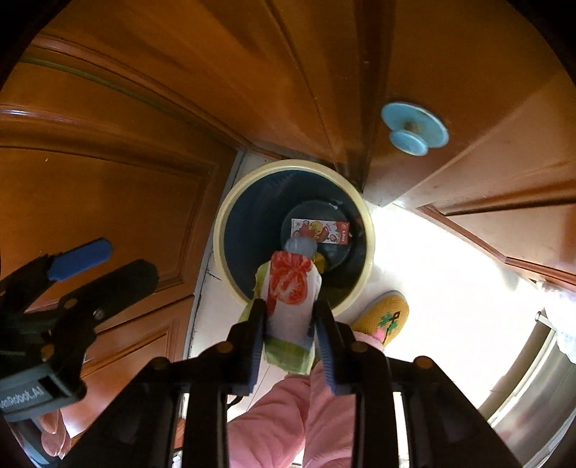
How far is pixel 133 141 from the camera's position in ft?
0.789

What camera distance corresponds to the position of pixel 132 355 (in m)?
0.368

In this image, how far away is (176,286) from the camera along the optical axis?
19.05 inches

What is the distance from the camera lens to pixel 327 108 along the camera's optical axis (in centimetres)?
13.1

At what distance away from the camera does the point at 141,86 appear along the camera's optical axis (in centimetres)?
17.3

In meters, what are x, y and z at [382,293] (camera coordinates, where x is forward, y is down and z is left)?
(0.494, 0.112, -0.228)

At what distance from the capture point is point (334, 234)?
494mm

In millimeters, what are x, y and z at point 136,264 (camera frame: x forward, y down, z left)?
(88, 8, 74)

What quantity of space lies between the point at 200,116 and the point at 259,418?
0.550 m

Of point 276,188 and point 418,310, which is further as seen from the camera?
point 418,310

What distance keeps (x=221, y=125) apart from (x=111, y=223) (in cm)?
24.0

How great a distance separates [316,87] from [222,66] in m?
0.070

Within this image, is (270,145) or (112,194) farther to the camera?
(270,145)

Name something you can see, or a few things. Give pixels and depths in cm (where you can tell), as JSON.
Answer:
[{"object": "printed carton", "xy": [320, 230], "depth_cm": 50.3}, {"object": "light blue knob", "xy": [414, 131], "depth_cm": 8.4}, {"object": "crumpled clear plastic bag", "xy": [301, 246]}]

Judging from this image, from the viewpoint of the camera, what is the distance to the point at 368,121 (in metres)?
0.124

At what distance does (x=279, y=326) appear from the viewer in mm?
104

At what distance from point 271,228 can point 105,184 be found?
0.360 meters

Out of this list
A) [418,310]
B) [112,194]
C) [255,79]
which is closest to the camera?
[255,79]
